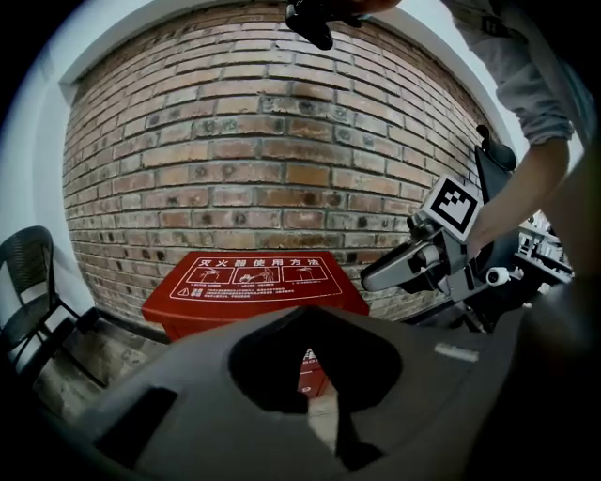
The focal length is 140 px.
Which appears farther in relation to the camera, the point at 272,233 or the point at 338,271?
the point at 272,233

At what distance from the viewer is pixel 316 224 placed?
389 mm

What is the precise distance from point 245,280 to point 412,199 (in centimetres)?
56.0

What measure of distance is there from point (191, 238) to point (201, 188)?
144 mm

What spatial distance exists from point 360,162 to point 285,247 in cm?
32.0

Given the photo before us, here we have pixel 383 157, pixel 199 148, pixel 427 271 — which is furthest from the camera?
pixel 383 157

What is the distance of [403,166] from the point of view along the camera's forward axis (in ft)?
1.219

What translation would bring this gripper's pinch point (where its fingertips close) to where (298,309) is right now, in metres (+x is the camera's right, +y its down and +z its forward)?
(-0.011, 0.000, -0.010)

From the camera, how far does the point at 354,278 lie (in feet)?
1.552

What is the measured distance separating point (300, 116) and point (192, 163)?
30.0cm

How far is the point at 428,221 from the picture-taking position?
0.501 ft

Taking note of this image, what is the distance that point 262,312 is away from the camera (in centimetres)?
17.7

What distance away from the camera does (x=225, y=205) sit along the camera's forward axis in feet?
1.091

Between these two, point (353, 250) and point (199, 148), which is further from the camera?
point (353, 250)

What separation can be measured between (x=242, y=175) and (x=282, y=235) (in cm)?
18.6

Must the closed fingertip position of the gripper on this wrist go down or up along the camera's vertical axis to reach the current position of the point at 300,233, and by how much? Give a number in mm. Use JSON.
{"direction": "up", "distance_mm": 69}

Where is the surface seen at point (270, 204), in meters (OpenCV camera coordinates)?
(-0.081, -0.089, 0.351)

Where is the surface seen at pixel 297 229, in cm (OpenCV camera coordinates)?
(-1.5, -2.6, 38.5)

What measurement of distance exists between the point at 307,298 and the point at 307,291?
0.014 meters

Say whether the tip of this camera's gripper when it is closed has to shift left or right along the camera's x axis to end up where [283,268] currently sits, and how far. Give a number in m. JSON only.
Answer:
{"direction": "left", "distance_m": 0.047}

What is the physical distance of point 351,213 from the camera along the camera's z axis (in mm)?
395

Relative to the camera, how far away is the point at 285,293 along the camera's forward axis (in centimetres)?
21.4

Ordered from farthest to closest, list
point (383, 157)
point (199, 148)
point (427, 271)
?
point (383, 157), point (199, 148), point (427, 271)

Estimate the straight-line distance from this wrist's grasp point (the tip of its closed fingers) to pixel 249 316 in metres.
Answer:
0.110

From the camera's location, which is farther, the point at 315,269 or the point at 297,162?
the point at 297,162

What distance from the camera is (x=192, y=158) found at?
0.278m

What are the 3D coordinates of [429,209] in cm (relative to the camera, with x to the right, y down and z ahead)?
(15.1, -3.5, 13.4)
